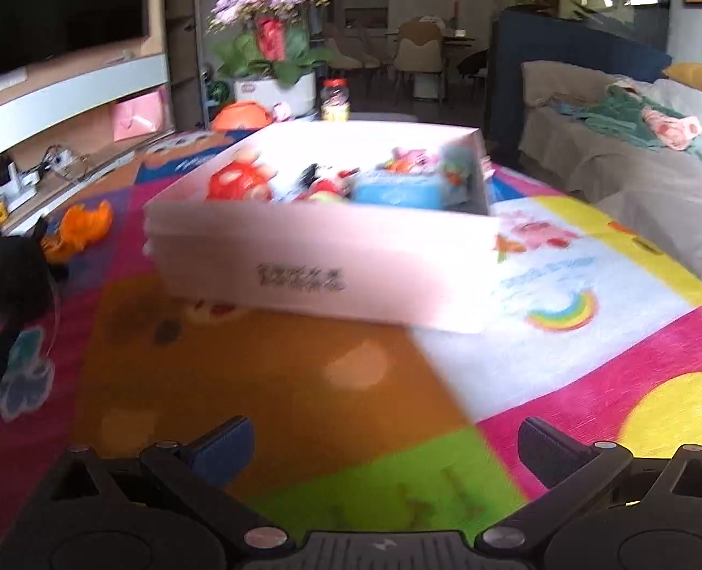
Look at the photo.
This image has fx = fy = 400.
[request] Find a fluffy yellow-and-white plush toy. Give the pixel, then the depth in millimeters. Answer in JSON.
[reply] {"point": null, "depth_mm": null}
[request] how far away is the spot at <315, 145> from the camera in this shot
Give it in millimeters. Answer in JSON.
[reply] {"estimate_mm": 362}
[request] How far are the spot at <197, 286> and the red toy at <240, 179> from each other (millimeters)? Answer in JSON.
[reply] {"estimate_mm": 72}
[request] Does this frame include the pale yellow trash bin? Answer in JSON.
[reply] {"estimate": false}
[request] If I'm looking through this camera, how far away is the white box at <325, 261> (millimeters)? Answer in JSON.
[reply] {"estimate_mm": 205}
